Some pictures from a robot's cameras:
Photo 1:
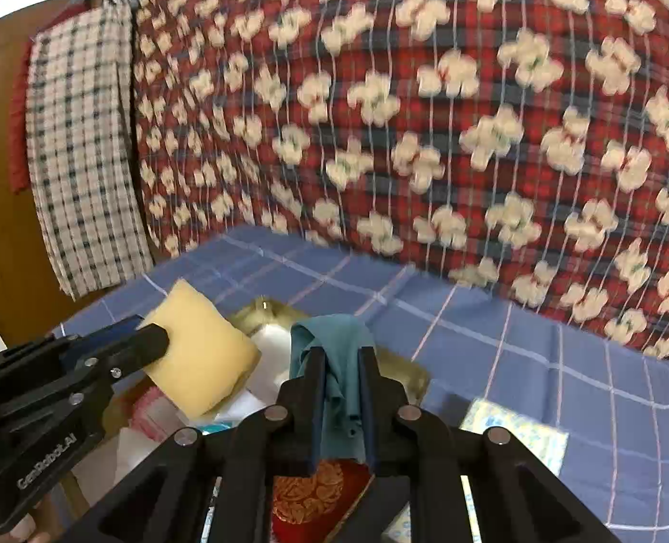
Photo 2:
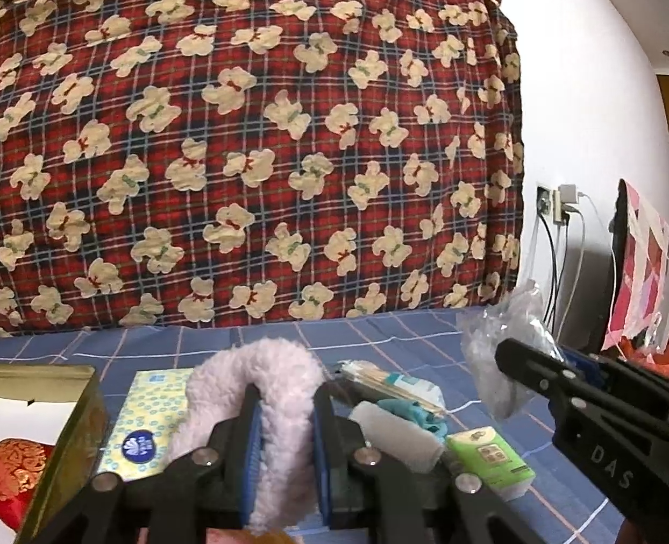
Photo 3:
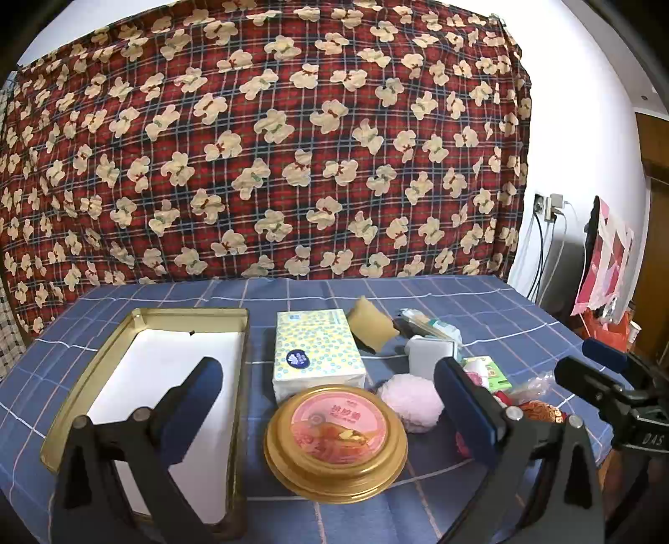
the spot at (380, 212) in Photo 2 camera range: 55 cm.
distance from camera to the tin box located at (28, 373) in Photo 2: 20 cm.
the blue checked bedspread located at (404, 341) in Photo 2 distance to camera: 47 cm.
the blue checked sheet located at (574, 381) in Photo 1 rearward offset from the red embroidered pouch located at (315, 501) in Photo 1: 10 cm.
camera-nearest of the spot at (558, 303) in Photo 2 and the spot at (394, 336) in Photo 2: The spot at (394, 336) in Photo 2.
